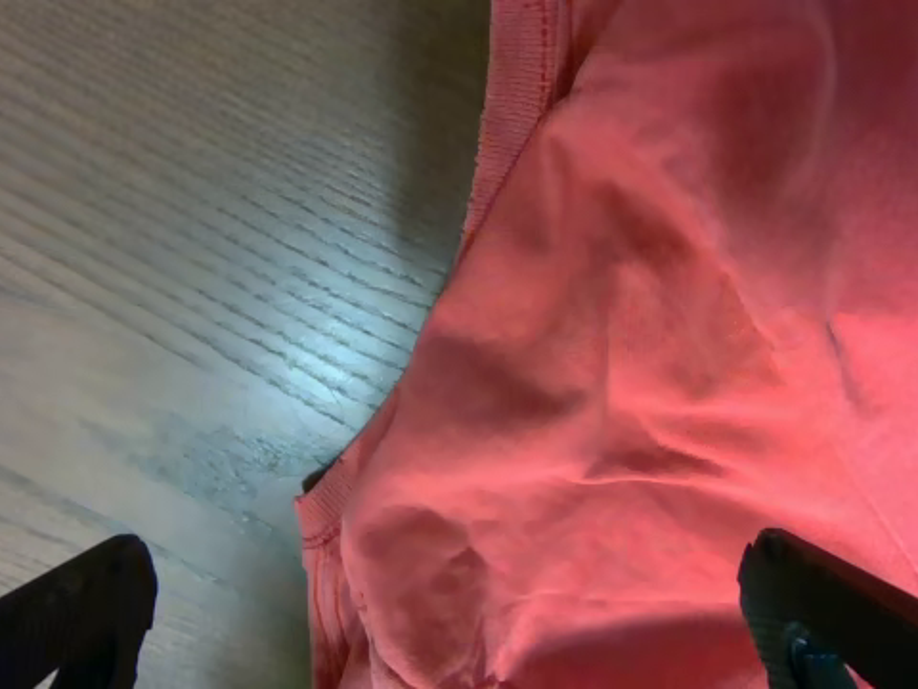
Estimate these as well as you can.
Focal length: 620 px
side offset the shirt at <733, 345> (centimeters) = 7.4 to the right
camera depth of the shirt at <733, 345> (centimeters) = 15.8
